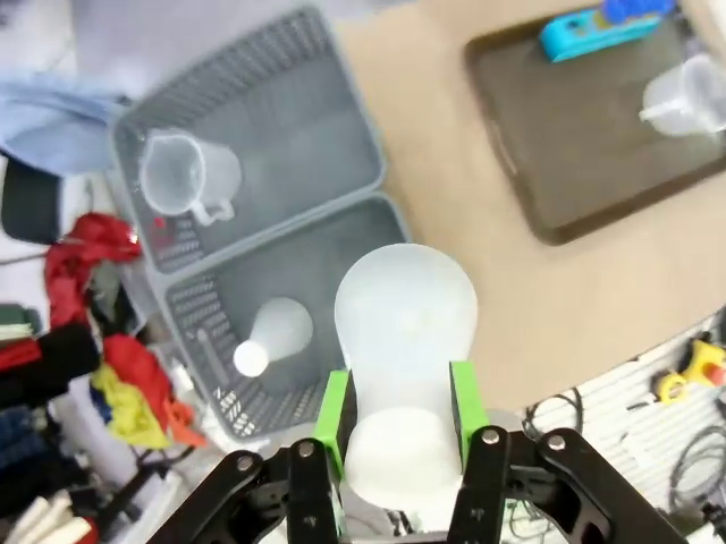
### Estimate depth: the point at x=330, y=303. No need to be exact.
565 millimetres

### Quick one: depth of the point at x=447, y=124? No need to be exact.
506 millimetres

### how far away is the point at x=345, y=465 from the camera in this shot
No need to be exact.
113 millimetres

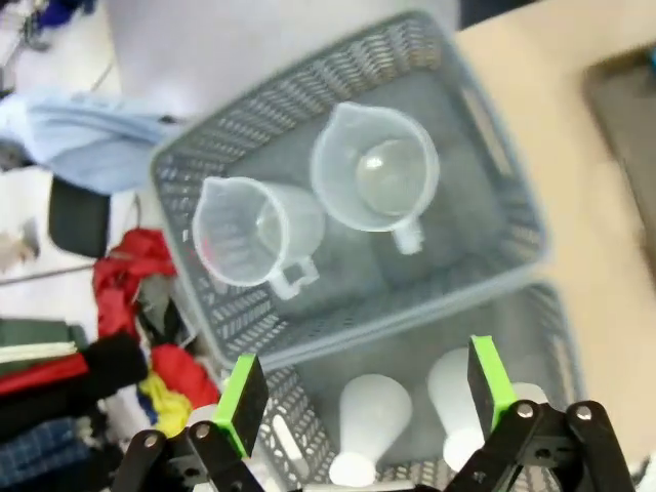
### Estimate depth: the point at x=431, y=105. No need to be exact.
362 millimetres

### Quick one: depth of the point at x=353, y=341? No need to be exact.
288 millimetres

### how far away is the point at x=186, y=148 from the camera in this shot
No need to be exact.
346 millimetres

